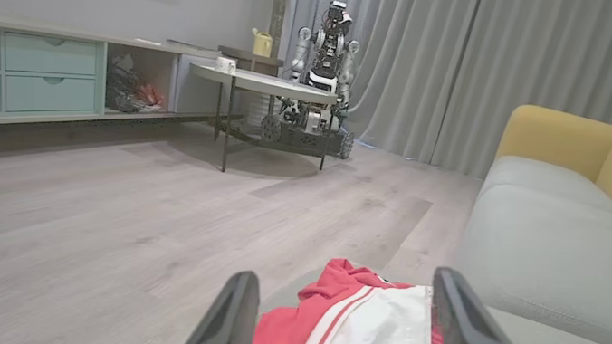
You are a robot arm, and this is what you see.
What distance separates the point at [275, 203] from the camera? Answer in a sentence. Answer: The point at [275, 203] is at a depth of 1.84m.
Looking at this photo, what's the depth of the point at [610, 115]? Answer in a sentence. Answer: The depth at the point at [610, 115] is 2.89m.
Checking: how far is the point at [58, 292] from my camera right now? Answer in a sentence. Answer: The point at [58, 292] has a depth from the camera of 1.01m.
